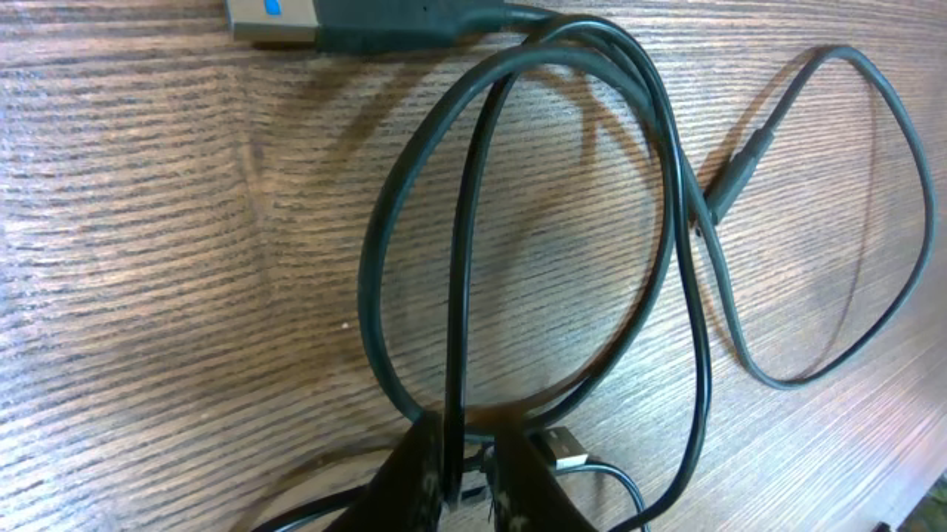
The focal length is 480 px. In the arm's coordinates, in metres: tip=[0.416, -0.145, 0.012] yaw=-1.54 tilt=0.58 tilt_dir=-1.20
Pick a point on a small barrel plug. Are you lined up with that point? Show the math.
Small barrel plug: pixel (739, 157)
Spot straight below the gripper: (413, 380)
Gap right in the picture ≈ 0.125 m
Gap up in the picture ≈ 0.051 m
Picture right, in the arm's axes = (cos(yaw), sin(yaw)) = (cos(-1.54), sin(-1.54)) = (0.031, -1.000)
Picture up, in the arm's axes = (-sin(yaw), cos(yaw)) = (1.000, 0.031)
Move = gap right · picture right + gap up · picture up = 0.125 · (0.031, -1.000) + 0.051 · (1.000, 0.031) = (0.055, -0.123) m
New position = tip + move = (0.416, -0.145) + (0.055, -0.123) = (0.471, -0.268) m
Length of the move = √(0.055² + (-0.123)²) = 0.135 m
Lined up (within 0.02 m)? 0.135 ≥ 0.02, so no
